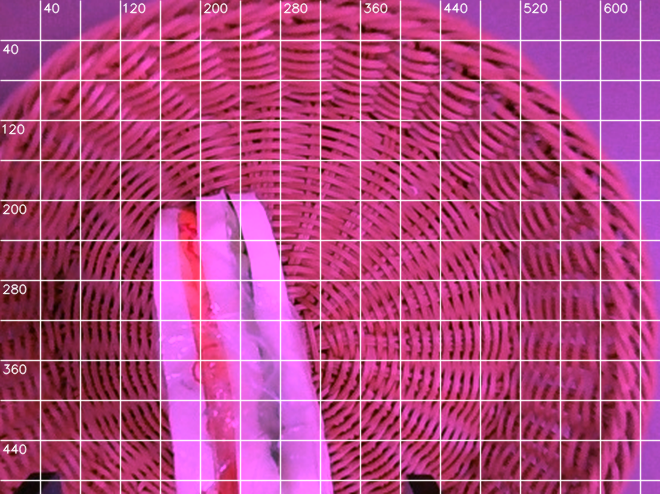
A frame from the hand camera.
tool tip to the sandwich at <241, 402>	3.2cm
